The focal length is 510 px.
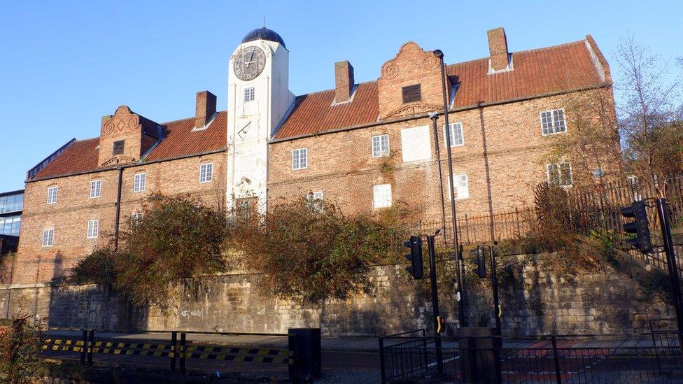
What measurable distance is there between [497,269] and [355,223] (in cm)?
638

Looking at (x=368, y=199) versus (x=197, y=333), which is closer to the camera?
(x=197, y=333)

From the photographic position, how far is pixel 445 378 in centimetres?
930

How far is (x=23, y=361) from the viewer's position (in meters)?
11.4

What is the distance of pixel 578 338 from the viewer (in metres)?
15.2

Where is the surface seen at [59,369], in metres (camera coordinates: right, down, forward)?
(-6.95, 4.39, 12.60)

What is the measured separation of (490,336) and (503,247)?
9.61 meters

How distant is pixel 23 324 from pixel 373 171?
18029mm

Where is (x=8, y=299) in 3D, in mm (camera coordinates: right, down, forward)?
(-18664, 6045, 28625)

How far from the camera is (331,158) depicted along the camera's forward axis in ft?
91.9

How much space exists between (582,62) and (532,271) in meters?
13.8

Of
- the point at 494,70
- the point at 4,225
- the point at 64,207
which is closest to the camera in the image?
the point at 494,70

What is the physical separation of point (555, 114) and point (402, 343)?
1832cm

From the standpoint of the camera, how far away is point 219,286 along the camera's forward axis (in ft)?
73.0

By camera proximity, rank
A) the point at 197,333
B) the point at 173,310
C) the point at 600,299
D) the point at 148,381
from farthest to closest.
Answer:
the point at 173,310 > the point at 197,333 > the point at 600,299 > the point at 148,381

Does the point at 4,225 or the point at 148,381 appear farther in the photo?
the point at 4,225

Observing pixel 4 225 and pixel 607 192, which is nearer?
pixel 607 192

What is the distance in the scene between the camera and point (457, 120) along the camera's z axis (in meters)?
25.9

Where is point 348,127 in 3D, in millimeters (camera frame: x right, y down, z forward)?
(401, -3513, 27844)

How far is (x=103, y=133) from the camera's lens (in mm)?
35188

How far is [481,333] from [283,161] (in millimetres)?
21546

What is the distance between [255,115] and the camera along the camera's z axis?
3066 centimetres

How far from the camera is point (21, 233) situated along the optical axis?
35562 mm
